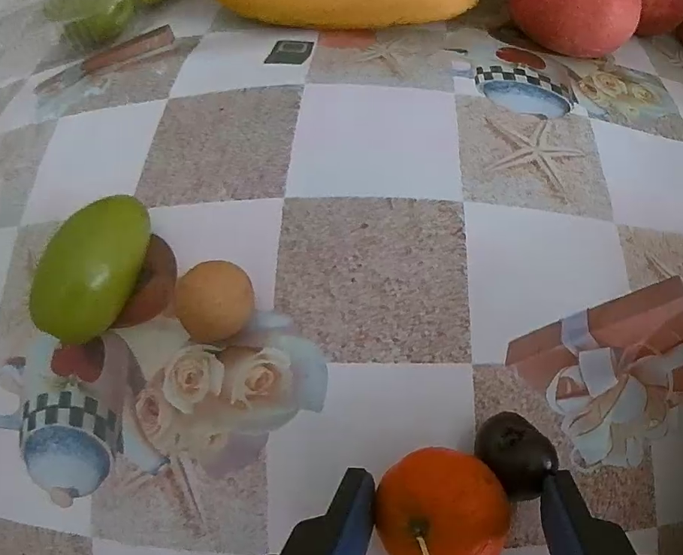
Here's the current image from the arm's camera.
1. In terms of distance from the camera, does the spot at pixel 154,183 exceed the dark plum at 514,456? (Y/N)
Y.
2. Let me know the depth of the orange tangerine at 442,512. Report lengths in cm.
Maybe 9.6 cm.
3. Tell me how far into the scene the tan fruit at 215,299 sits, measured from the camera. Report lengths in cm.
The depth is 13.5 cm.
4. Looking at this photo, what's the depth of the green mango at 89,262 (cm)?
It's roughly 13.3 cm from the lens.
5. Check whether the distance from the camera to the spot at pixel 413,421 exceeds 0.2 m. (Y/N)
N.
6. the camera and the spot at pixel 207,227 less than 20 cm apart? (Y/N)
Y.
